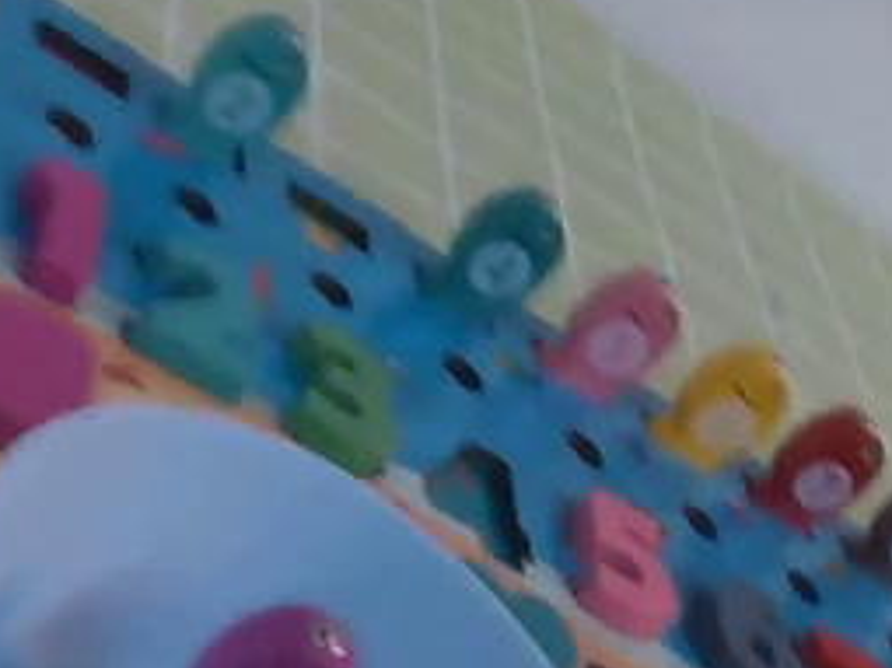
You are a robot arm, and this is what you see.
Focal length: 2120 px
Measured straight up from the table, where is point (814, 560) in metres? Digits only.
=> 0.000
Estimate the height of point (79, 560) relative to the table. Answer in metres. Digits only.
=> 0.021
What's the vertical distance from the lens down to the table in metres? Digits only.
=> 0.210
